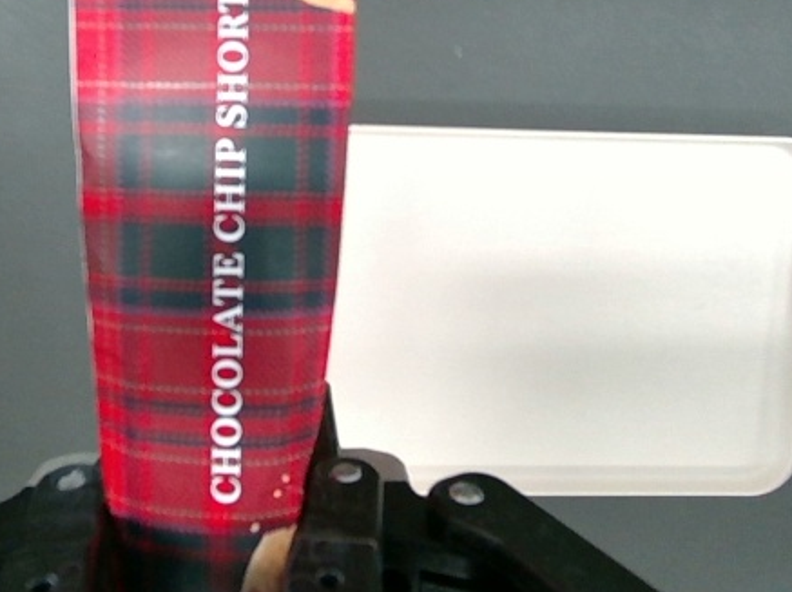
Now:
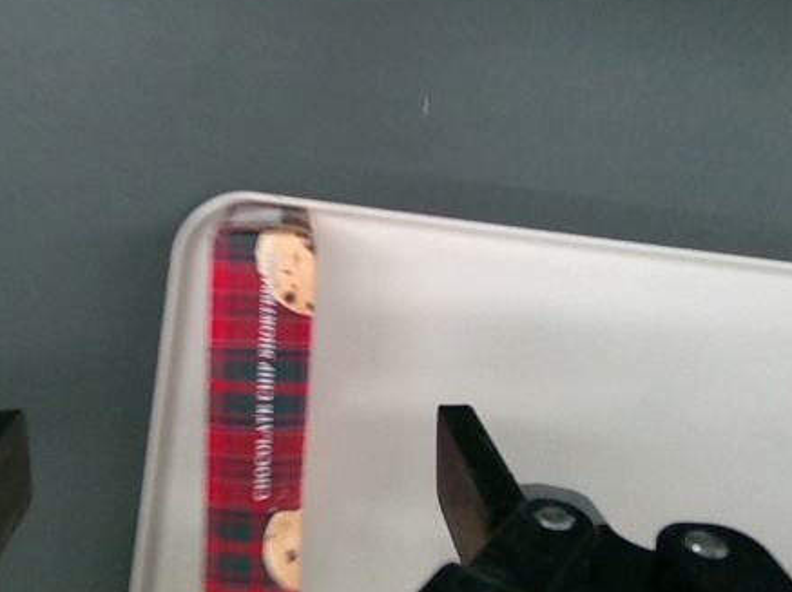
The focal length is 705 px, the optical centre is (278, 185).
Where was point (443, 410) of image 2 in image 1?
on the gripper
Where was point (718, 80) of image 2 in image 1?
[671, 39]
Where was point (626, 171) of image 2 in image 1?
[615, 105]
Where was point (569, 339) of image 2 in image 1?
[588, 217]
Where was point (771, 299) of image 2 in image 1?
[717, 178]
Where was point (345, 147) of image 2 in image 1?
[432, 110]
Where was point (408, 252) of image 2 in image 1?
[479, 172]
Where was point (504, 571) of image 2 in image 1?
on the gripper
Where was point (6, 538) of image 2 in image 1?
on the gripper
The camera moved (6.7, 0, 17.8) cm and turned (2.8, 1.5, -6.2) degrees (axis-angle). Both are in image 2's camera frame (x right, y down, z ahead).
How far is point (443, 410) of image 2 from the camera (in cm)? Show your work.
Same point in image 1: it moves with the camera, so can't triangulate
Depth by eye ≈ 14.1 cm
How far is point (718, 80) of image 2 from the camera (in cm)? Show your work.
Same point in image 1: (671, 39)
Lens distortion: small
With the camera's turn undone = (671, 39) rotated by (-2.8, -1.5, 6.2) degrees = (656, 118)
Disparity in x = 656 − 718 = -62 px
Pixels from centre = 656 − 278 = 378 px
Depth = (focal length × move right − pixels from centre × move ahead) ÷ disparity = (705 × 6.7 − 378 × 17.8) ÷ (-62) = (4723.5 − 6728.4) ÷ (-62) = -2004.9 ÷ (-62) = 32.3 cm
